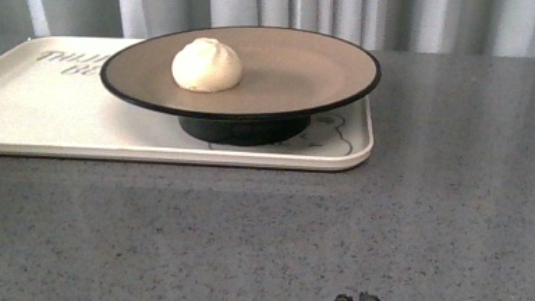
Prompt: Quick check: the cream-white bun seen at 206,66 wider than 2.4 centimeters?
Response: Yes

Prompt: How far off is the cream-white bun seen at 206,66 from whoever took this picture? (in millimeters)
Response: 458

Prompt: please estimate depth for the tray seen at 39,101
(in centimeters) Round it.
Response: 51

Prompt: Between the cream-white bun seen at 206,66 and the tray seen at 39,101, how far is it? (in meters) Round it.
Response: 0.18

